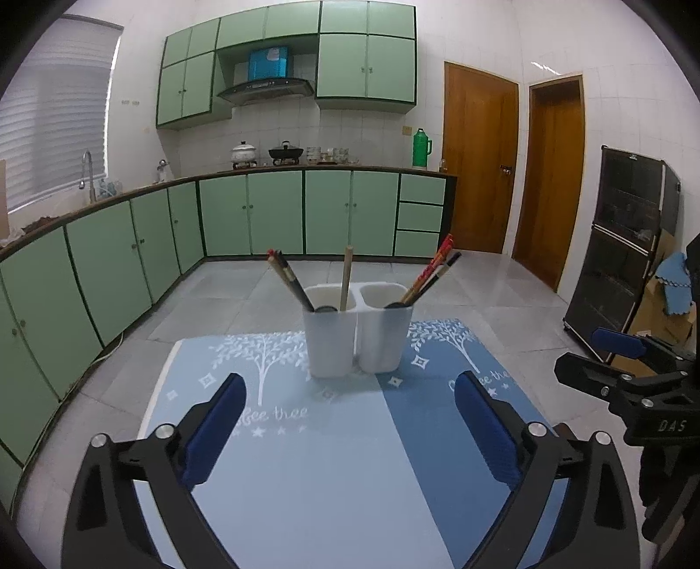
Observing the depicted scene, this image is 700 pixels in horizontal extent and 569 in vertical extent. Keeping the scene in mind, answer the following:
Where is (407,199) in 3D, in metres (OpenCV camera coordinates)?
(0.449, -0.761, 1.964)

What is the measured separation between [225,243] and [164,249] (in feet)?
2.152

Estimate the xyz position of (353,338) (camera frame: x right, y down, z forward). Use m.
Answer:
(0.005, 0.057, 0.368)

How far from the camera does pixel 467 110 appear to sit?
78.63 inches

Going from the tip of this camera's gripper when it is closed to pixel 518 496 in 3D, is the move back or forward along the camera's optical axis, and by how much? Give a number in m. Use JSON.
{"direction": "back", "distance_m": 0.087}

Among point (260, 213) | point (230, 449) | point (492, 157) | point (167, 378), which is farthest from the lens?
point (492, 157)

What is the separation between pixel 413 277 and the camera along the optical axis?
197.7 centimetres

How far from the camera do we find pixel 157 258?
143.8 centimetres

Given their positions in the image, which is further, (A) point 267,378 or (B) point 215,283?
(B) point 215,283

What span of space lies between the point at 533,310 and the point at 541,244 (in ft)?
3.596

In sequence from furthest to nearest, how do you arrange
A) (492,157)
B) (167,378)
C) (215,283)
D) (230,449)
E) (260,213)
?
(492,157), (260,213), (215,283), (167,378), (230,449)

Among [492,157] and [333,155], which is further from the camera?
[492,157]

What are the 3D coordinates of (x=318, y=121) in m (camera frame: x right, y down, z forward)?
(-0.292, -1.649, 2.114)

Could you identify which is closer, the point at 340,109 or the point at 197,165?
the point at 340,109

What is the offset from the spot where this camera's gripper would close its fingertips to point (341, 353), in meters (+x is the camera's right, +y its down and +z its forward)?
(-0.011, 0.044, 0.241)

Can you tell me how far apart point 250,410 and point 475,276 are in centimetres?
212.9

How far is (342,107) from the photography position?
6.431 feet

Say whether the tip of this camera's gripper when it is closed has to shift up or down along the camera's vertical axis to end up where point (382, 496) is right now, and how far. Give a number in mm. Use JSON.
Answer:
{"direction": "down", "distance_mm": 180}

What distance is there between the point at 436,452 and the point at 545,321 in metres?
1.733

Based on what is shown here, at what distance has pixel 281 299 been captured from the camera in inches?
64.54

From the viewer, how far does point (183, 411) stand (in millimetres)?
304

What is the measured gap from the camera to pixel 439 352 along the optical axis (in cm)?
45.0

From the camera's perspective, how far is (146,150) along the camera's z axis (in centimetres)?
162.5

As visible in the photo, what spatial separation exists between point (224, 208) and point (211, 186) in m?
0.232

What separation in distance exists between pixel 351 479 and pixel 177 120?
9.031 ft

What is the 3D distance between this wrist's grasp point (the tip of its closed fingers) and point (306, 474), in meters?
0.209

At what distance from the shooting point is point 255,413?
32.3 cm
